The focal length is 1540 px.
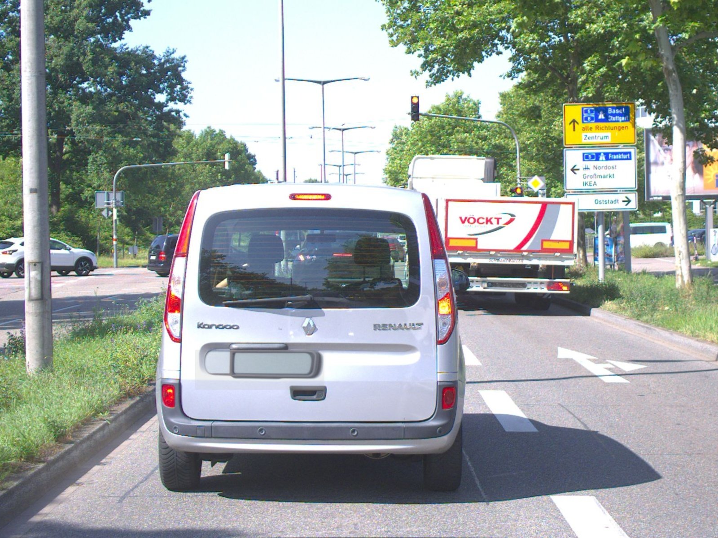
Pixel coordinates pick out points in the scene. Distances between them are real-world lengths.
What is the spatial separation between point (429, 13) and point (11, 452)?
119 ft

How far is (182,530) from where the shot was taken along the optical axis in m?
8.07

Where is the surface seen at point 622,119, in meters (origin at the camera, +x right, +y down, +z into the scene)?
(7.13, -4.01, 41.55)

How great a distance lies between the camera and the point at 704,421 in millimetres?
12906

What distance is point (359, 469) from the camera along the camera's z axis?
7.98 m

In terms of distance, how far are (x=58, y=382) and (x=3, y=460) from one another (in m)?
3.71

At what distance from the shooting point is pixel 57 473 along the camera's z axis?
903 cm

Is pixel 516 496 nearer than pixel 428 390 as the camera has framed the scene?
No

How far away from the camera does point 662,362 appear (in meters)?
18.8

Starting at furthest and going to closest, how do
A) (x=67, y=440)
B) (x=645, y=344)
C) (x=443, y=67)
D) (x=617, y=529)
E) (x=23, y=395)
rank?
(x=443, y=67) > (x=645, y=344) > (x=23, y=395) > (x=67, y=440) > (x=617, y=529)

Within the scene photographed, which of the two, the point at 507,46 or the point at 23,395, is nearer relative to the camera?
the point at 23,395

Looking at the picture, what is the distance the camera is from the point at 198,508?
8.46 m

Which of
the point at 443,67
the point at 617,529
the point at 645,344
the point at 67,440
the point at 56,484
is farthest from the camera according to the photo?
the point at 443,67

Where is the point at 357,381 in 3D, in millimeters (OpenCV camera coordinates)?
(-7, 606, 8361)

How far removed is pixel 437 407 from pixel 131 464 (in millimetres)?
2896

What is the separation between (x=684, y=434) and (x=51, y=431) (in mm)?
5030

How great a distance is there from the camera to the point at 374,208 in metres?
8.15

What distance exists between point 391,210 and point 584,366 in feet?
33.9

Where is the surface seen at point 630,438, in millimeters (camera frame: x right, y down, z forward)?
(2074, 1288, 11737)

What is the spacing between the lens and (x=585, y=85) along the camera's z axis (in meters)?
45.2

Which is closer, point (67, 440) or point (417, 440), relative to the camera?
point (417, 440)

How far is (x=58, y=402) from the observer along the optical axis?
11.0 m

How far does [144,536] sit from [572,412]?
6.50m
